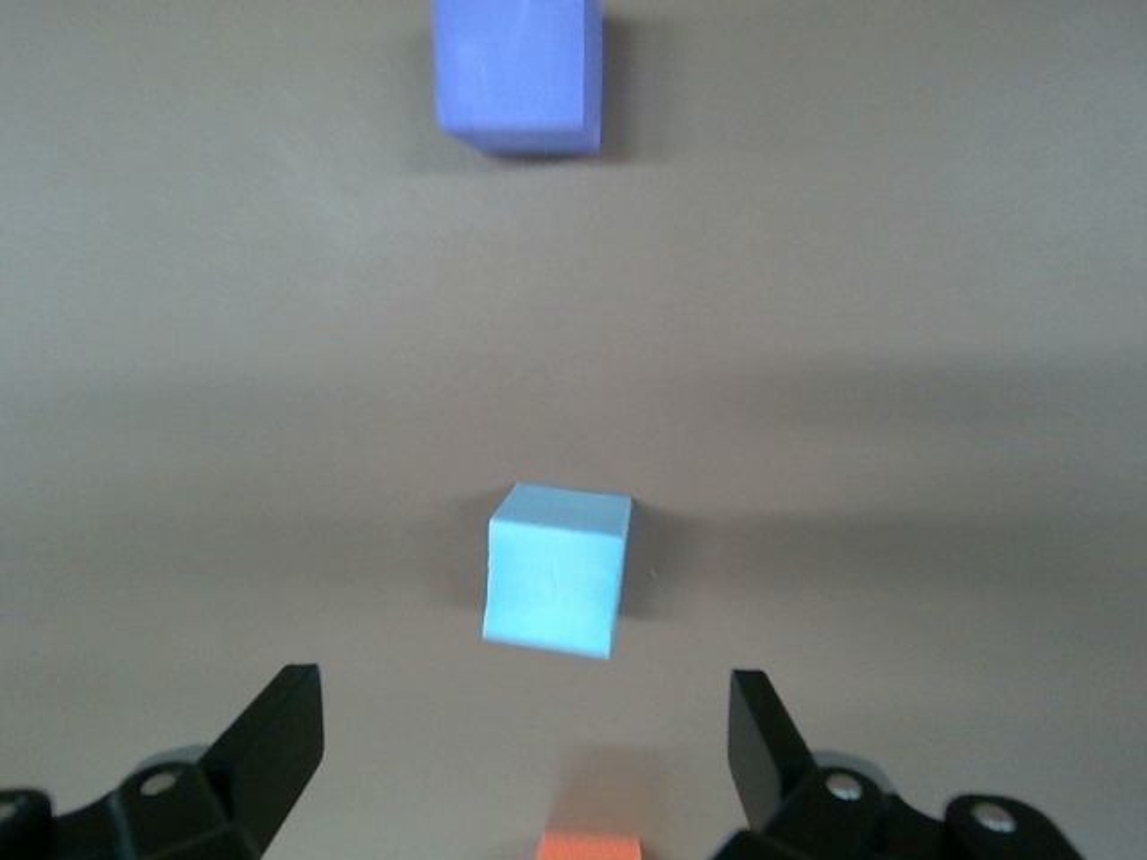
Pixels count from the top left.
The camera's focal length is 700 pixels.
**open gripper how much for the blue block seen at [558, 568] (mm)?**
61 millimeters

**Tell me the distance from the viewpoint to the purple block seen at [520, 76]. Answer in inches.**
10.6 inches

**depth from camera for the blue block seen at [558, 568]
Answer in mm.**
315 millimeters

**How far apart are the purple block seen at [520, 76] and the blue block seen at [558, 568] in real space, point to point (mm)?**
207 millimeters

